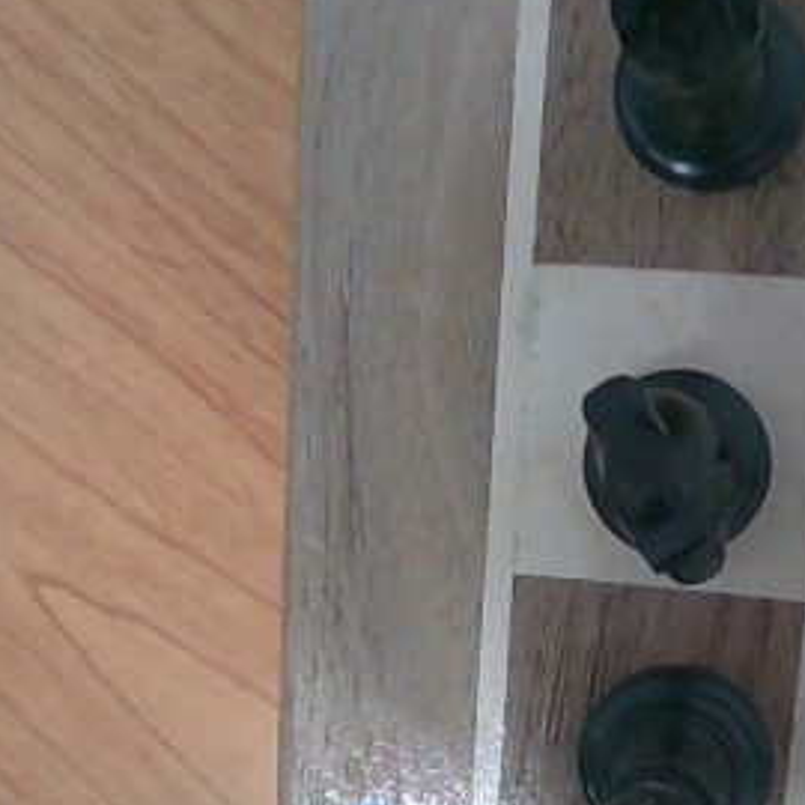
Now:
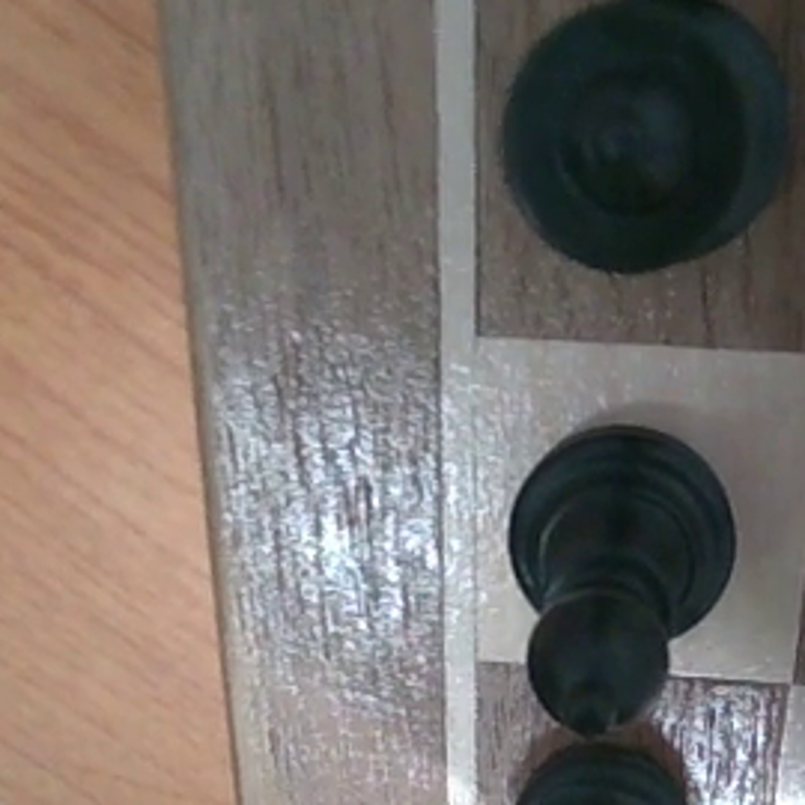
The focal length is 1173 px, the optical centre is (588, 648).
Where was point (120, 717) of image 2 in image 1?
out of view
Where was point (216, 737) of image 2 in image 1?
out of view
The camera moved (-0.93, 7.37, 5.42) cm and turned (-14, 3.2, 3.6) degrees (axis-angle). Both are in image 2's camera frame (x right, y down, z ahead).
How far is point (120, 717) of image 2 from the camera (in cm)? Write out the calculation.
Match in image 1: out of view, so can't triangulate
Depth by eye ~ 14.7 cm
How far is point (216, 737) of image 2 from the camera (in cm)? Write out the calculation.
Match in image 1: out of view, so can't triangulate
Depth by eye ~ 14.7 cm
